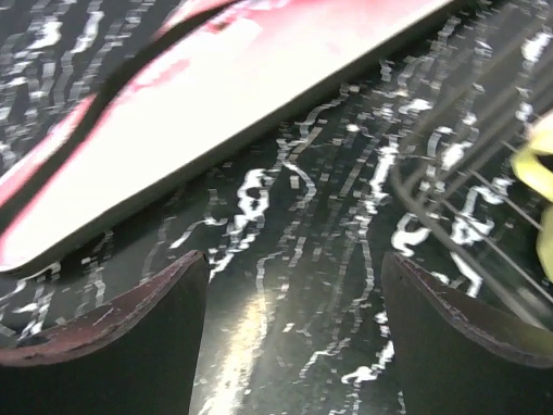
Query: How far into the scene is the spot at (397,241), counting from the camera (centimetres)? A rough figure will do. Tell me briefly.
Result: Somewhere near 31 centimetres.
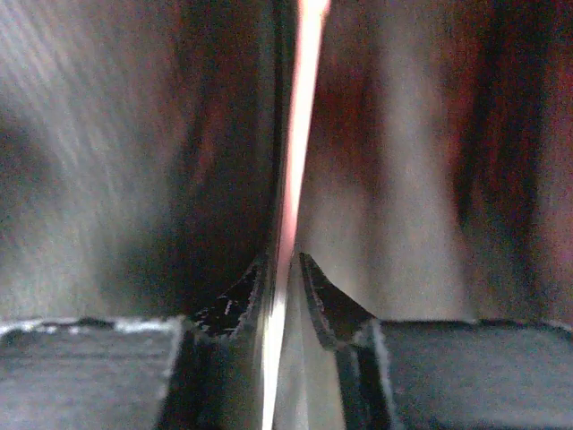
Query: How far into the scene is the spot at (360,224), counting from the camera (centimetres)? A rough figure will do. Tell me briefly.
Result: Somewhere near 20 centimetres.
